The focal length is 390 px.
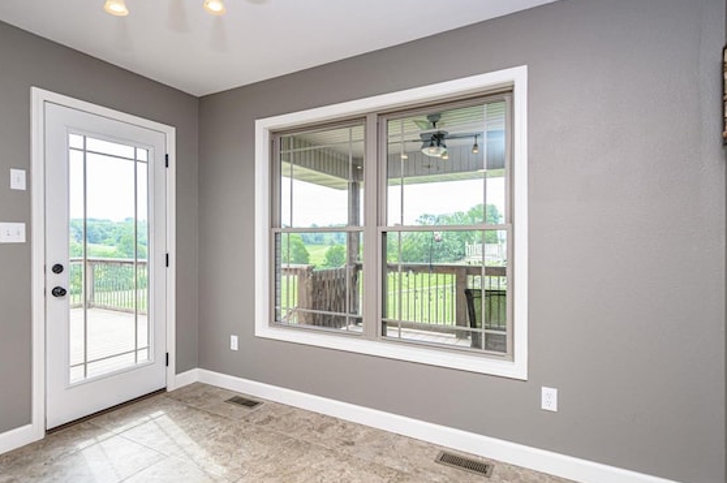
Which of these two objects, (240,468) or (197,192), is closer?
(240,468)

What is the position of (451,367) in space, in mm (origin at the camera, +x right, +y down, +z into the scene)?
(561, 807, 2465)

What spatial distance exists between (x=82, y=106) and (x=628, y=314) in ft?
12.2

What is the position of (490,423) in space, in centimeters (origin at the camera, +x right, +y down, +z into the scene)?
(77, 111, 234)

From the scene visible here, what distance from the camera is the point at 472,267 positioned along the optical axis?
99.7 inches

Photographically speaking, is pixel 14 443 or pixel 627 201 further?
pixel 14 443

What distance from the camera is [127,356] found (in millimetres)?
3090

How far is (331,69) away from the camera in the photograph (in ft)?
9.64

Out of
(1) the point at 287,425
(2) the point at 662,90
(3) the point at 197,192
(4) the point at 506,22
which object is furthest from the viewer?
(3) the point at 197,192

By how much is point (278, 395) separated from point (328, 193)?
169 cm

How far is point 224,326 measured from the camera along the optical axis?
3498 mm

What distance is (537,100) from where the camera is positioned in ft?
7.33

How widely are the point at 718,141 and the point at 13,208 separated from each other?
12.9ft

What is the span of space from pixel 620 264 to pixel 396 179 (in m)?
1.47

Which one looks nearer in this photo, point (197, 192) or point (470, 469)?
point (470, 469)

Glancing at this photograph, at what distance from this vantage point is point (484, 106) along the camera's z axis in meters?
2.50

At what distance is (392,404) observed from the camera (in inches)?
105

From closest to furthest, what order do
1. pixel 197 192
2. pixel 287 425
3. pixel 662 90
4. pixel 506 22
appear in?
pixel 662 90 < pixel 506 22 < pixel 287 425 < pixel 197 192

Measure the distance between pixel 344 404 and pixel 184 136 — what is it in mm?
2710

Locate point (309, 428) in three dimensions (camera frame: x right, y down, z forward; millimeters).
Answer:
(-376, 1305, 2687)

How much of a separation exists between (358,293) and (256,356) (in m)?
1.12

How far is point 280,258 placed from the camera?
3383 millimetres

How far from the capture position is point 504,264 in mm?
2417
